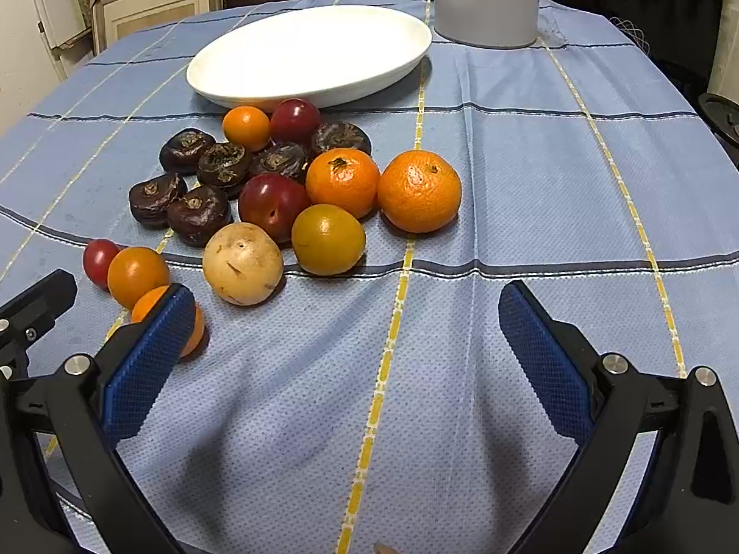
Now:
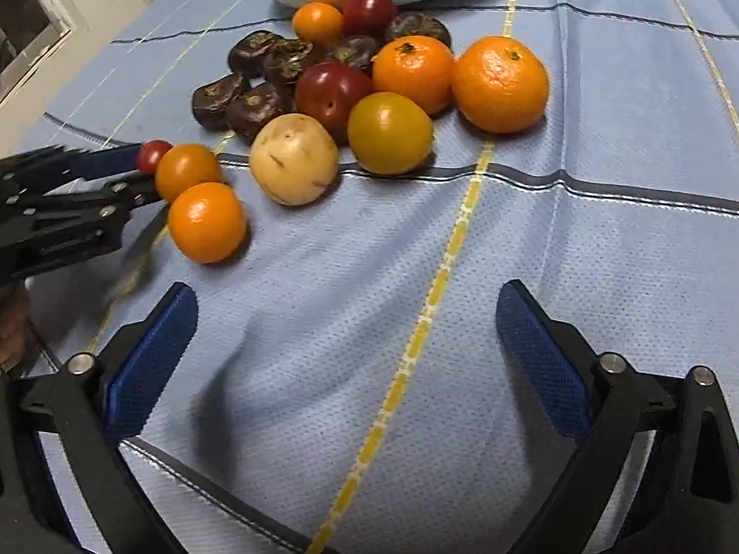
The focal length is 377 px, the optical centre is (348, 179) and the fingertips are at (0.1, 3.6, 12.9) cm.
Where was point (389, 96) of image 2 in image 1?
[328, 209]
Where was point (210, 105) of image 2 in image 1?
[150, 205]
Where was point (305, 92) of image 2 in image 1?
[249, 203]
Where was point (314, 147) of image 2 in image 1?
[265, 255]
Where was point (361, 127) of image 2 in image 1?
[305, 237]
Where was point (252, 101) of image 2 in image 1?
[193, 204]
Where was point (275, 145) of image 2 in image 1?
[230, 254]
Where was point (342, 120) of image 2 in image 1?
[284, 228]
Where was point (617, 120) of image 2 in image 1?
[519, 211]
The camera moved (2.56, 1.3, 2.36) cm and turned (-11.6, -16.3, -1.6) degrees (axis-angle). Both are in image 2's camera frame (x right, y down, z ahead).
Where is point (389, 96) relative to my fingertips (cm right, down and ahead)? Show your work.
Match in image 1: (328, 209)
Lens distortion: small
With the camera's turn undone = (328, 209) rotated by (11.6, 16.3, 1.6) degrees = (438, 133)
Shift in x = 438 - 389 = 49 px
Pixels from centre = 438 - 348 = 90 px
Depth = (focal length * move right - pixels from centre * move ahead) / shift = (377 * 2.56 - 90 * 2.36) / 49 = (965.12 - 212.4) / 49 = 752.72 / 49 = 15.4 cm
Right of the camera = (x - centre x) * depth / focal length = (389 - 348) * 15.4 / 377 = 1.7 cm
Down from the camera = (y - centre y) * depth / focal length = (96 - 179) * 15.4 / 377 = -3.4 cm
Offset = (right, down, depth) - fingertips = (1.7, -3.4, 15.4) - (0.1, 3.6, 12.9) = (1.6, -7.0, 2.5) cm
Between the fingers? no
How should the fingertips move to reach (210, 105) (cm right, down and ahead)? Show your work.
Match in image 1: (150, 205)
Lens distortion: too large to triangulate
Depth by eye ≈ 22.8 cm
Right of the camera ≈ -8.9 cm
Down from the camera ≈ -4.8 cm
Offset = (right, down, depth) - fingertips = (-8.9, -4.8, 22.8) - (0.1, 3.6, 12.9) = (-9.0, -8.4, 9.9) cm
Between the fingers? no
